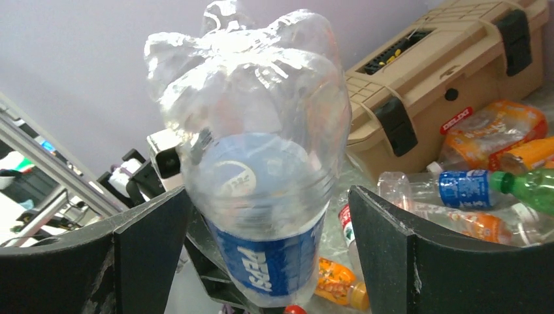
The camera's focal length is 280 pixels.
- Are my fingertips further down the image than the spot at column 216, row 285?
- no
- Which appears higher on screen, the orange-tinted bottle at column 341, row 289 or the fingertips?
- the fingertips
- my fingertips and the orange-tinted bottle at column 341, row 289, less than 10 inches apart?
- no
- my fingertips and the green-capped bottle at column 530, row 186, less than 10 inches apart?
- no
